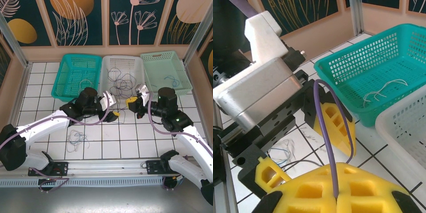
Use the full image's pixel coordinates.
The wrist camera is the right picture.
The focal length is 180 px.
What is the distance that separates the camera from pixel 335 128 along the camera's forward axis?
174 mm

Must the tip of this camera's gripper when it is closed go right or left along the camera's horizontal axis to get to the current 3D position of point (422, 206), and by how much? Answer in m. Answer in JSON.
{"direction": "right", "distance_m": 0.169}

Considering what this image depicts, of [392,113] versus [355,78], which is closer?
[392,113]

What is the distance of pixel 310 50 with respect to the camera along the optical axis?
2.714ft

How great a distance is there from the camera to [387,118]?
31.7 cm

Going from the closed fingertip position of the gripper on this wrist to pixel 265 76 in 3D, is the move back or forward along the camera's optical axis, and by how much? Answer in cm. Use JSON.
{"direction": "forward", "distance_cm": 2.3}

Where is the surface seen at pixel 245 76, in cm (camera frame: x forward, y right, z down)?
(11.1, -4.6, -1.8)

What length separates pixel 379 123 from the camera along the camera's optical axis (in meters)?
0.307

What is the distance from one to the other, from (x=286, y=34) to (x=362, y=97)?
0.446m

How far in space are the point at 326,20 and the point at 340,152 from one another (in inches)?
24.69

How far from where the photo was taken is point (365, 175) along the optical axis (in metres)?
0.073

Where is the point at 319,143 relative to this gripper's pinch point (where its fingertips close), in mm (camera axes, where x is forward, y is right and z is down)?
(348, -8, 59)

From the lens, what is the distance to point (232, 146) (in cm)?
15.8

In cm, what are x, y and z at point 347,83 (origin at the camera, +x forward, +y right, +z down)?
(56.8, 9.1, -7.4)

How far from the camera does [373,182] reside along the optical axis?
6.8cm

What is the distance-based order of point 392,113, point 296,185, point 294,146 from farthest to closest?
1. point 294,146
2. point 392,113
3. point 296,185

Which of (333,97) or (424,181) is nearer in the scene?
(333,97)

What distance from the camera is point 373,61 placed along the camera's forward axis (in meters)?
0.576

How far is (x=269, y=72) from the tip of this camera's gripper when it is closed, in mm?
75

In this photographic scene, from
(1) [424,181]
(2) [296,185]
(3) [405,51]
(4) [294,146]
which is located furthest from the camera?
(3) [405,51]

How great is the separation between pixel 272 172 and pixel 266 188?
0.014m

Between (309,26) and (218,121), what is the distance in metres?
0.522

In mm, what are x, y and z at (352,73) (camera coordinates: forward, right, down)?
(569, 109, -108)

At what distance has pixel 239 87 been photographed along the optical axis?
0.361 ft

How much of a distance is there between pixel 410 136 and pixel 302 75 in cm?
30.6

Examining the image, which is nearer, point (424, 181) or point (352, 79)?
point (424, 181)

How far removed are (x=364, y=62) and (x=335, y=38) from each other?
0.355 metres
